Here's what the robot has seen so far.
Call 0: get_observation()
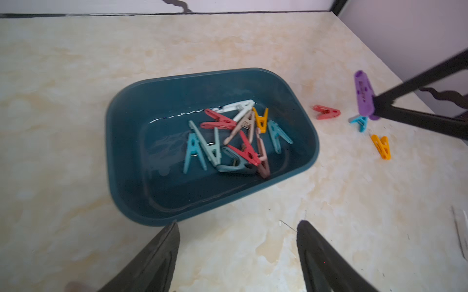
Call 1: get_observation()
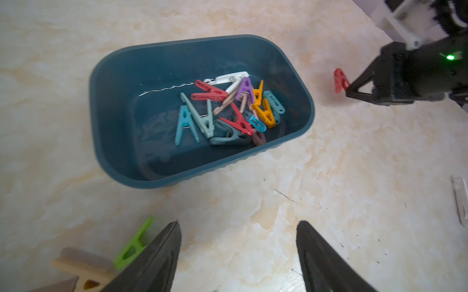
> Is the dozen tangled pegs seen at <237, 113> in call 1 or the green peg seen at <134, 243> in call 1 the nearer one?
green peg
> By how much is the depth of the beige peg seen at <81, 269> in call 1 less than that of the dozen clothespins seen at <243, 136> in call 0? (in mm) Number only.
92
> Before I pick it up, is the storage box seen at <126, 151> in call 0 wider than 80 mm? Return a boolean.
True
